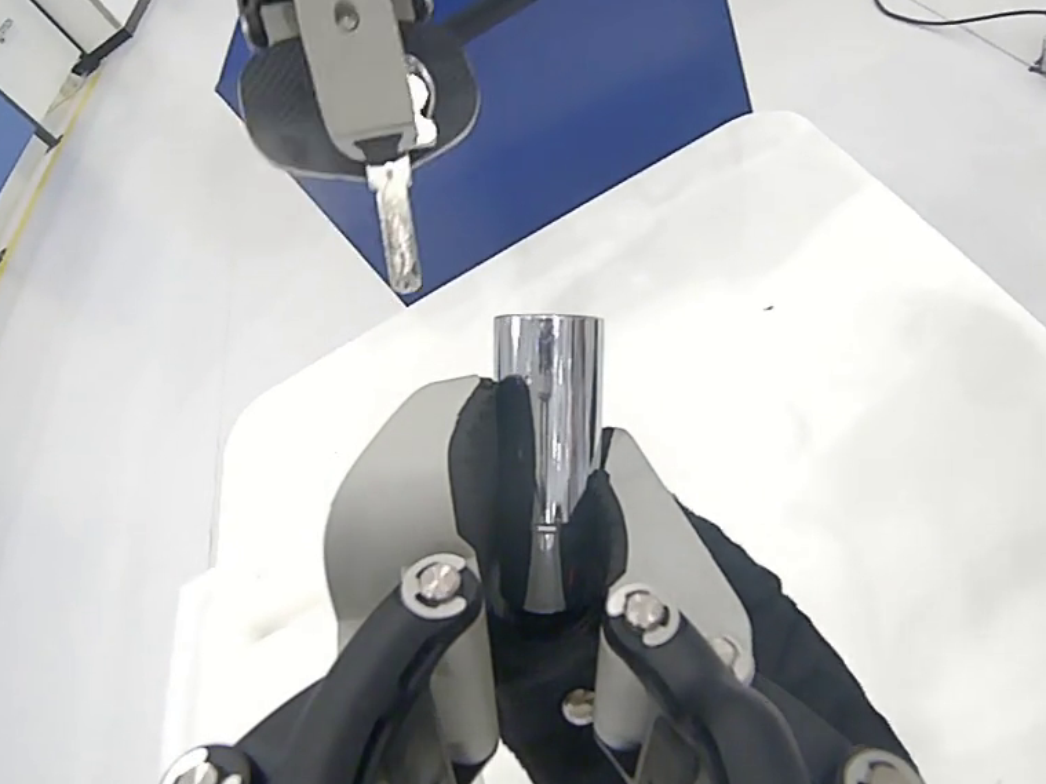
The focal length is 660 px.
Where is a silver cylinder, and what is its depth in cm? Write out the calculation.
Position in the image: (549, 352)
Edge pixels: (547, 314), (547, 612)
Size in the image = 612 - 314 = 298 px
Physical size ≈ 5.0 cm
Distance from the camera = focal length × physical size / size in the image = 660 × 5.0 / 298 = 11.1 cm
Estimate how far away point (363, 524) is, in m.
0.091
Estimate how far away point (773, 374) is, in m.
0.418
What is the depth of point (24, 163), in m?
4.152
